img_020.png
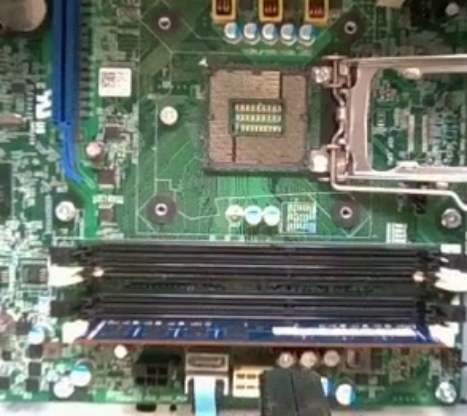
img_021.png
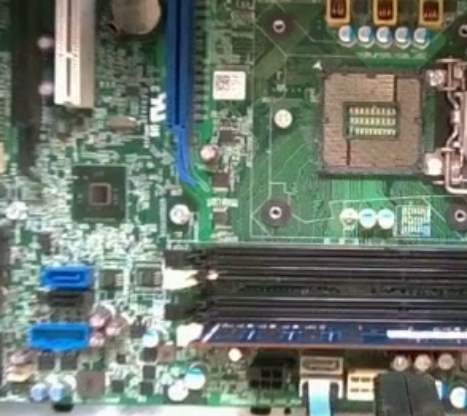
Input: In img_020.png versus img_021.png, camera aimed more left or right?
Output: right
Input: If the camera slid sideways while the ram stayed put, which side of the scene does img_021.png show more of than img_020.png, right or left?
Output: left
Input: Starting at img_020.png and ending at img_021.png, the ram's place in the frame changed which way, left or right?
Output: right
